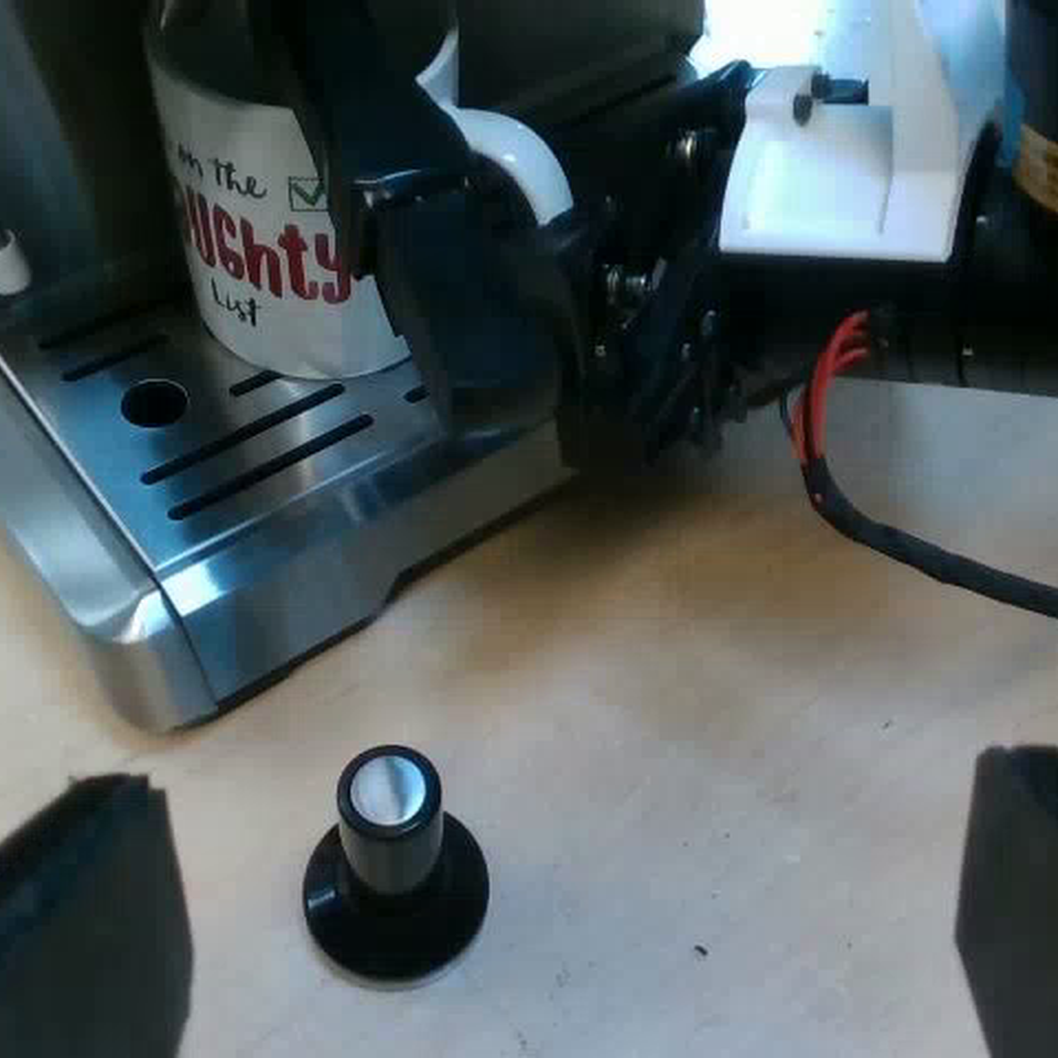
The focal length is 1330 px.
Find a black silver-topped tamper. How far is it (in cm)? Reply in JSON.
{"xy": [391, 865], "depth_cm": 31.8}
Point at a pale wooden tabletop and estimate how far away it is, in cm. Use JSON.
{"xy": [739, 662], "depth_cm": 41.6}
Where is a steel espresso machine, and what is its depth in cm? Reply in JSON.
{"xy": [252, 552], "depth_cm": 36.3}
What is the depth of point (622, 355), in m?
0.286
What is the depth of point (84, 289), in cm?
40.8
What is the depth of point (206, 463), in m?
0.376
